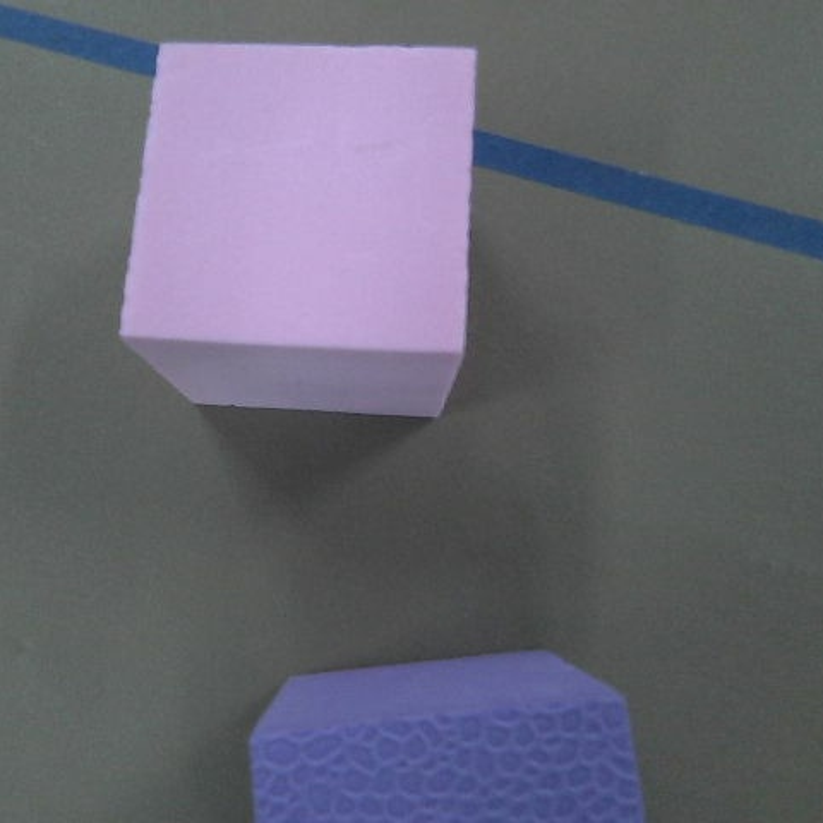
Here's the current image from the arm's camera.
(1) If the image is read out row by row starting from the top, is the purple block at pixel (489, 738) reached after the light pink block at pixel (299, 275)?
(A) yes
(B) no
Solution: A
(2) Suppose the light pink block at pixel (299, 275) leans over sideways onto the purple block at pixel (489, 738). Which side of the light pink block at pixel (299, 275) should be propped, left or right, camera's view?
(A) left
(B) right
Solution: B
(3) Numbering the items starting from the image's left edge, which gets number 1, the purple block at pixel (489, 738) or the light pink block at pixel (299, 275)?
(A) the purple block
(B) the light pink block
Solution: B
